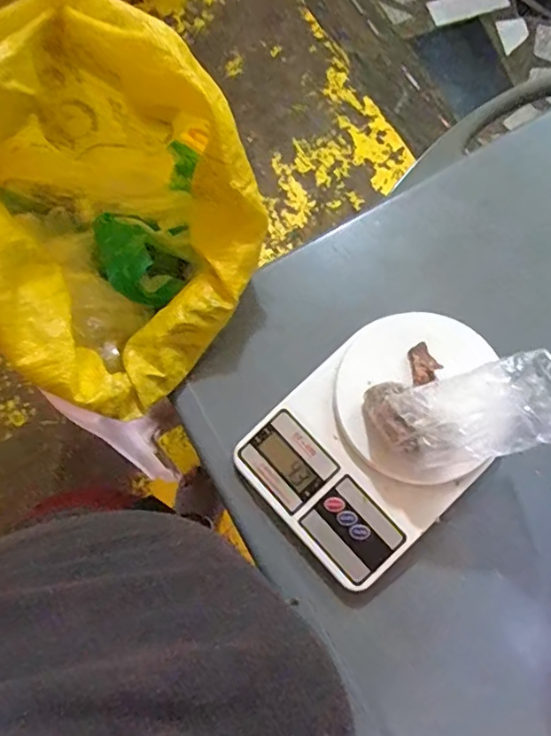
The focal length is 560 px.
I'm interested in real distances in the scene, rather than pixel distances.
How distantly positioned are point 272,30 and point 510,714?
67.93 inches

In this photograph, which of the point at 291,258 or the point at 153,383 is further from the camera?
the point at 291,258

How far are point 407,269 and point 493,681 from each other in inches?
14.09

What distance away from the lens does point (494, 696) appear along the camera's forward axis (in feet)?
1.454

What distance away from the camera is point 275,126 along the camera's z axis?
1580mm

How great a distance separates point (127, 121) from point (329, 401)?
29.8 centimetres

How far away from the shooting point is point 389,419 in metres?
0.411

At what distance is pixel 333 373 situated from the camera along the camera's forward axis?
471 millimetres

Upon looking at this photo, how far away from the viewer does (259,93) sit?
5.221 ft

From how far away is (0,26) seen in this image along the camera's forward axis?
394 mm

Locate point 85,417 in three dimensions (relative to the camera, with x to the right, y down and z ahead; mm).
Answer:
(-293, 76, 868)

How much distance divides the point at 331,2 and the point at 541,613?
5.935 ft

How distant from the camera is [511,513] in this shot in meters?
0.473

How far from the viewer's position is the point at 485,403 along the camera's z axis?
1.298 ft

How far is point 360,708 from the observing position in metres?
0.437

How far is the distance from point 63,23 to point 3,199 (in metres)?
0.236

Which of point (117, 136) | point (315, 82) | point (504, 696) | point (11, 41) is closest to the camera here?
point (11, 41)

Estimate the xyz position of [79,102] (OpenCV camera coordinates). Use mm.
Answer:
(-164, -222, 471)

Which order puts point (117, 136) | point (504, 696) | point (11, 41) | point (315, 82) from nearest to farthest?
point (11, 41)
point (504, 696)
point (117, 136)
point (315, 82)

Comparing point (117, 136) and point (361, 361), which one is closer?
point (361, 361)

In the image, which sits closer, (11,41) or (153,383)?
(11,41)

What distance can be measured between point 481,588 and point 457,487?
3.56 inches

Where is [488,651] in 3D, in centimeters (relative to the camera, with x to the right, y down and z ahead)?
(17.0, 22.6, 45.1)
